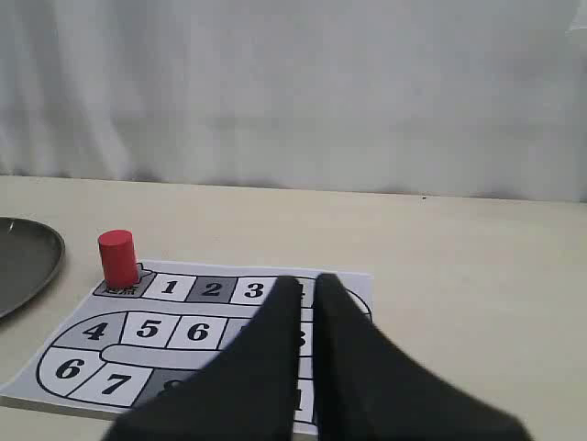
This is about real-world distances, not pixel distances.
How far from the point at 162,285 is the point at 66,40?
0.414m

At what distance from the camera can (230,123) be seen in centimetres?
69.8

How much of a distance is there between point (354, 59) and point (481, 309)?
1.214 feet

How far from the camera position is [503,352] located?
16.13 inches

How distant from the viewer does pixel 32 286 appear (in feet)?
1.581

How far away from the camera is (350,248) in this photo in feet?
1.861

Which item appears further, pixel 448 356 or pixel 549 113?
pixel 549 113

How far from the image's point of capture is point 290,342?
0.269 ft

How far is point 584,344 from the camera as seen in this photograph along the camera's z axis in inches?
16.53

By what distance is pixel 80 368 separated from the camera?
0.385 metres

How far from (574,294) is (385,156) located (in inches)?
12.25

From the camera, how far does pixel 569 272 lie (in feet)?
1.733

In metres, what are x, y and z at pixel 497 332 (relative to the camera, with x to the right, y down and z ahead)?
(0.195, 0.123, 0.434)

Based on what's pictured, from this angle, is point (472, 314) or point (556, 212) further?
point (556, 212)

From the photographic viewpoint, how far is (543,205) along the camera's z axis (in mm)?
692

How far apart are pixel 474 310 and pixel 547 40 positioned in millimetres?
381

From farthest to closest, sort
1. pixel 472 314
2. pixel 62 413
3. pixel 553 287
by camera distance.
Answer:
1. pixel 553 287
2. pixel 472 314
3. pixel 62 413

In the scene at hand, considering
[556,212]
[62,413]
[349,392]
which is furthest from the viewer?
[556,212]

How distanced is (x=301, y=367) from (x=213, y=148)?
0.423 m

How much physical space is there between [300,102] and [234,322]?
35.8cm

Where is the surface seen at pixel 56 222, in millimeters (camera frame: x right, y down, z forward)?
(-320, 28, 619)

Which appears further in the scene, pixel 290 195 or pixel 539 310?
pixel 290 195

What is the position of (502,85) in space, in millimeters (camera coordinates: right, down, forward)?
(292, -162, 634)
